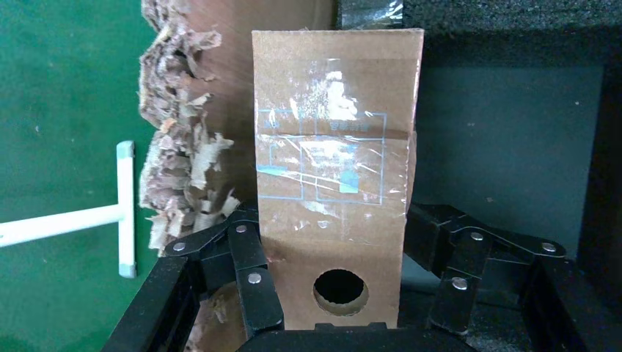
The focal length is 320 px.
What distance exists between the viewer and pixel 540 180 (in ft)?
1.048

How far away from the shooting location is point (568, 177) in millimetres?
312

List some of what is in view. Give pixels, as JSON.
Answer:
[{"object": "box", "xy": [333, 147]}]

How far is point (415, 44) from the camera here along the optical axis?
0.350 ft
